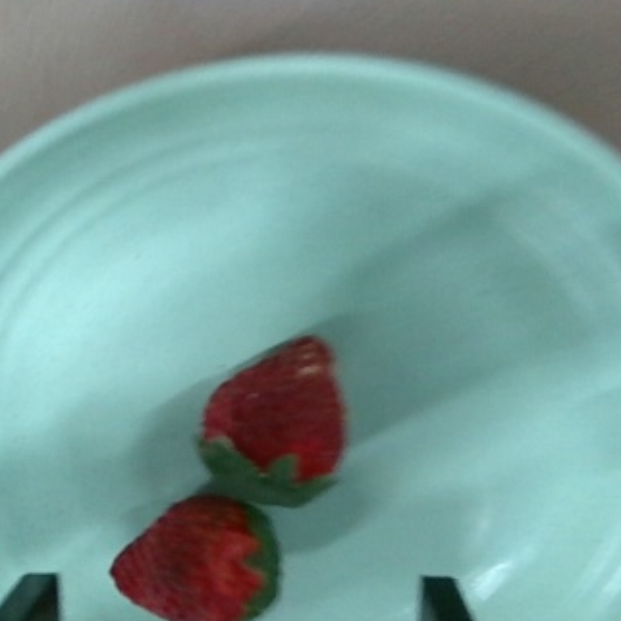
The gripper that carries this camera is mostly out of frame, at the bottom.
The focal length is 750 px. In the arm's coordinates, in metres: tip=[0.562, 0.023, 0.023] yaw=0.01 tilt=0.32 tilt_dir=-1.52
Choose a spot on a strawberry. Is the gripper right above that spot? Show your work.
Strawberry: at (201, 567)
Where the gripper would land: (241, 594)
Offset right in the picture ≈ -0.008 m
Offset up in the picture ≈ 0.005 m
Picture right, in the arm's axes = (cos(yaw), sin(yaw)) = (cos(0.01), sin(0.01)) = (1.000, 0.010)
Picture up, in the arm's axes = (-sin(yaw), cos(yaw)) = (-0.010, 1.000)
Move = offset right × picture right + offset up × picture up = -0.008 × (1.000, 0.010) + 0.005 × (-0.010, 1.000) = (-0.008, 0.005) m
New position = tip + move = (0.562, 0.023) + (-0.008, 0.005) = (0.554, 0.028) m
Distance to move = √((-0.008)² + 0.005²) = 0.009 m
Lined up (within 0.02 m)? 0.009 < 0.02, so yes
